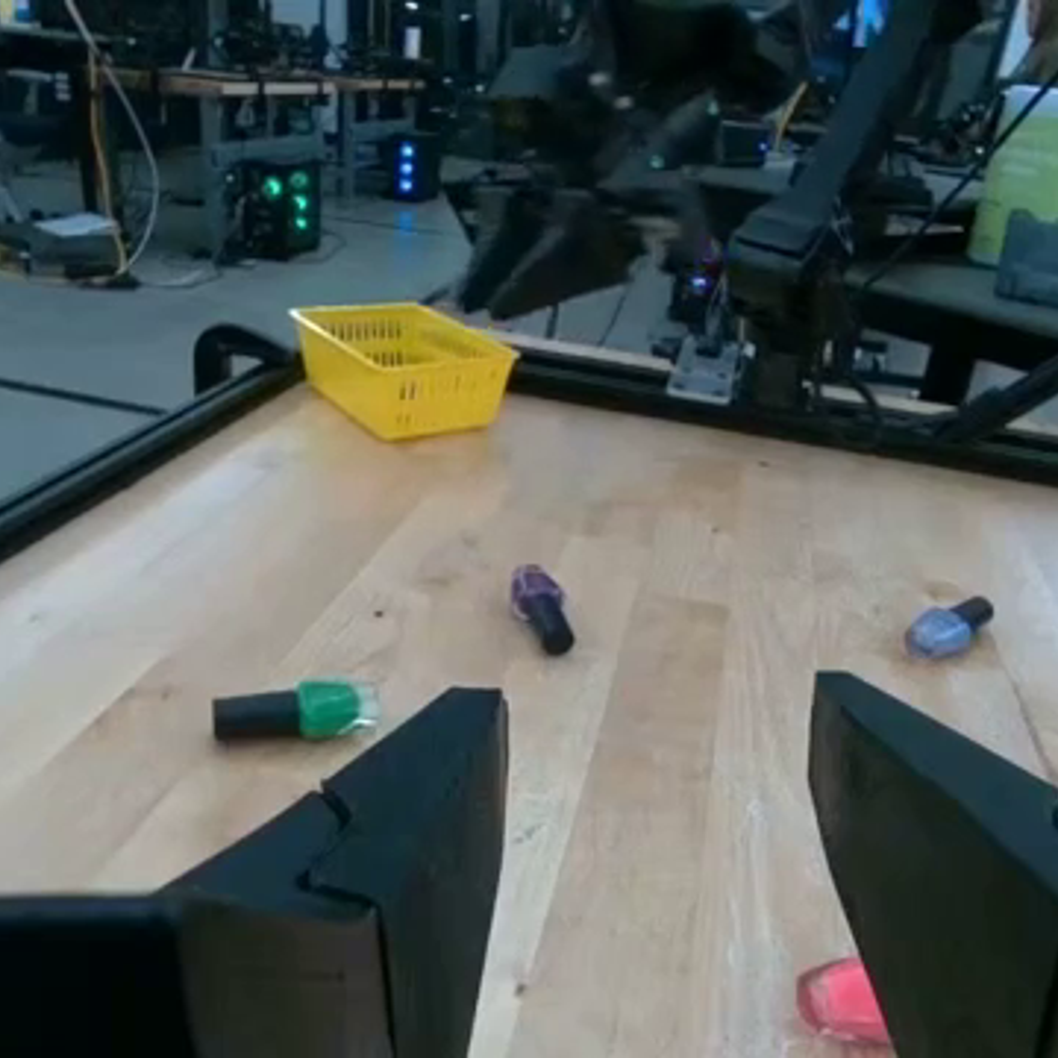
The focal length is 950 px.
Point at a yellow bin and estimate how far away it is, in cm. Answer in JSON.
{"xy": [424, 386], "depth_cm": 63.8}
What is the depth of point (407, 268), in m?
4.331
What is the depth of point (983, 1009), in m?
0.069
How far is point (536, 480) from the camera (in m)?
0.619
